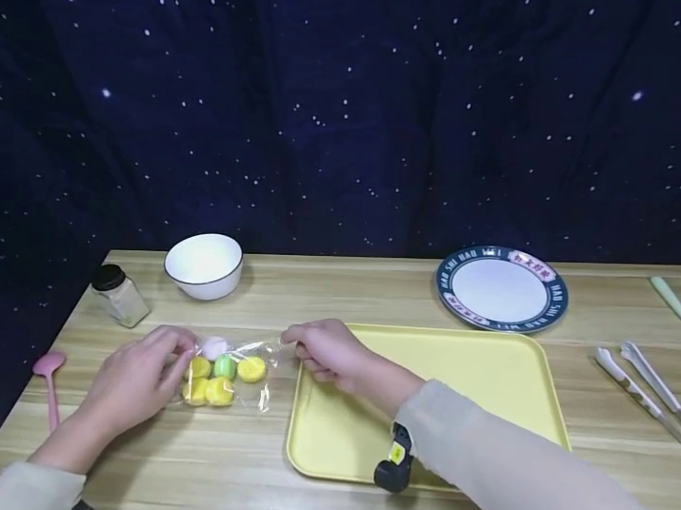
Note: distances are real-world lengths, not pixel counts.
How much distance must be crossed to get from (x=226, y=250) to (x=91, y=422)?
31.7 cm

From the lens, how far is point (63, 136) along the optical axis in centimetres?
59.8

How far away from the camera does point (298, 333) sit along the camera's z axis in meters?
0.528

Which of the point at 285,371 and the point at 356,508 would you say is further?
the point at 285,371

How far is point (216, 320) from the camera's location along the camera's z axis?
65.7cm

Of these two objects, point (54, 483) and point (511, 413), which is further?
point (511, 413)

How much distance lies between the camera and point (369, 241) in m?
0.735

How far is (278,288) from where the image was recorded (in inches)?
28.08

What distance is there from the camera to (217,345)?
60.5cm

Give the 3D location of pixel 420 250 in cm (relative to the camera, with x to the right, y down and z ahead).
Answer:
(12.8, -0.8, 76.2)

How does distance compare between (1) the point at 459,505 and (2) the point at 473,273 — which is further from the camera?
(2) the point at 473,273

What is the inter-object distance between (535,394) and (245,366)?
1.146ft

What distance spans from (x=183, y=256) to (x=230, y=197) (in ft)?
0.395

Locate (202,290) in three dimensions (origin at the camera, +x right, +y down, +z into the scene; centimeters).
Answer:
(-20.4, 5.8, 67.6)

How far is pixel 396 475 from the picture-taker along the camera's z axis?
440mm

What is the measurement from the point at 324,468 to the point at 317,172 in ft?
1.295

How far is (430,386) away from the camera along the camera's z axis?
17.61 inches

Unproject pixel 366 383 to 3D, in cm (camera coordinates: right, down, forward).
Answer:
(2.7, 15.1, 49.6)

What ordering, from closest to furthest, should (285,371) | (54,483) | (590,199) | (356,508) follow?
(54,483) < (356,508) < (285,371) < (590,199)

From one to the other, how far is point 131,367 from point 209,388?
4.26 inches

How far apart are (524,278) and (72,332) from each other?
66.9 cm

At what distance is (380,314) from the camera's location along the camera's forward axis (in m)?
0.661

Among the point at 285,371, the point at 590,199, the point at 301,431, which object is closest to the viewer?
the point at 301,431
